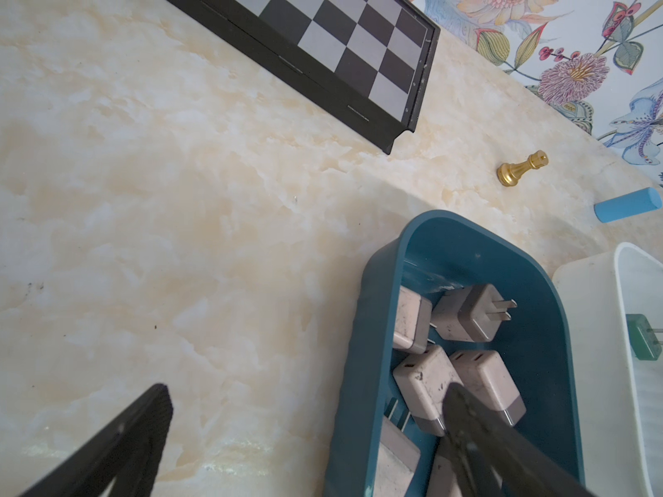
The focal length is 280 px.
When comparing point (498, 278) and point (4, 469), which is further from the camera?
point (498, 278)

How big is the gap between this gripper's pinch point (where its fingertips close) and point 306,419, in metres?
0.112

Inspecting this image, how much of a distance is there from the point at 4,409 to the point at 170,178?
0.474ft

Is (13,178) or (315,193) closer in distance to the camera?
(13,178)

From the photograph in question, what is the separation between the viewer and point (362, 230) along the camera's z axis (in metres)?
0.251

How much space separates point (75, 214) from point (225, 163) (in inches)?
3.92

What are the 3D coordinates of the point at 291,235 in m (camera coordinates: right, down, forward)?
(-0.032, -0.010, 0.219)

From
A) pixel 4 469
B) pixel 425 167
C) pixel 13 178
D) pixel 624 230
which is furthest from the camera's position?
pixel 624 230

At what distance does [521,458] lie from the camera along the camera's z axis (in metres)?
0.068

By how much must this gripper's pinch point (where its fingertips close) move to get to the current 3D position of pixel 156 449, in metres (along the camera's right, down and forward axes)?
(-0.047, 0.011, -0.012)

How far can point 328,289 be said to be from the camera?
0.727 feet

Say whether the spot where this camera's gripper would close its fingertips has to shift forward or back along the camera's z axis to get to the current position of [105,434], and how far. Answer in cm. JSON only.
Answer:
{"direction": "back", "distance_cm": 2.9}

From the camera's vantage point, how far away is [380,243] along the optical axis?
0.255 meters

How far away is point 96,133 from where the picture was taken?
0.173 meters

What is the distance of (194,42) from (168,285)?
19.2 cm

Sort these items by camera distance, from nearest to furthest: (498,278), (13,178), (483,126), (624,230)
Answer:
(13,178) < (498,278) < (483,126) < (624,230)

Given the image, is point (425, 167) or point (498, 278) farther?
point (425, 167)

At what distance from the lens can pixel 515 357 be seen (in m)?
0.239

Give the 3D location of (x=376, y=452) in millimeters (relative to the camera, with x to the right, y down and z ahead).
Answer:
(21, 93, 141)

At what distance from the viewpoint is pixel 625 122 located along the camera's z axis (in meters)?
0.524

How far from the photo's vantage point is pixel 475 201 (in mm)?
331

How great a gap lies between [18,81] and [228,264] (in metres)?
0.172

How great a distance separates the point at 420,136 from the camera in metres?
0.320

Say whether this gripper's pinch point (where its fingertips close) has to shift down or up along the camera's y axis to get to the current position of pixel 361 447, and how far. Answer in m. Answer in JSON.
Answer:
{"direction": "down", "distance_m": 0.049}

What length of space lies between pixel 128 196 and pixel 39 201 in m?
0.046

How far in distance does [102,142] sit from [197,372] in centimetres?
15.5

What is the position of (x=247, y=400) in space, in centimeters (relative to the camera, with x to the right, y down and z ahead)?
(-5.5, 9.1, 17.7)
